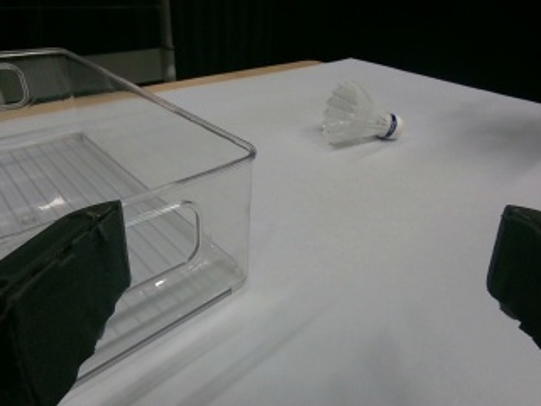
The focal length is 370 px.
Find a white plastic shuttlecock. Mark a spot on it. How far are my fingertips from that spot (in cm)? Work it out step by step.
Where the fingertips would meet: at (305, 227), depth ≈ 11.4 cm
White plastic shuttlecock: at (354, 120), depth ≈ 35.3 cm
Ahead = object depth − fingertip depth = 35.3 − 11.4 = 23.9 cm
Right of the fingertips ≈ 6.7 cm
Down from the fingertips ≈ -8.7 cm
Distance = √(ahead² + right² + down²) = √(23.9² + 6.7² + (-8.7)²) = 26.3 cm
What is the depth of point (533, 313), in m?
0.077
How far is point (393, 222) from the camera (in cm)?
26.2
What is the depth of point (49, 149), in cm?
32.0
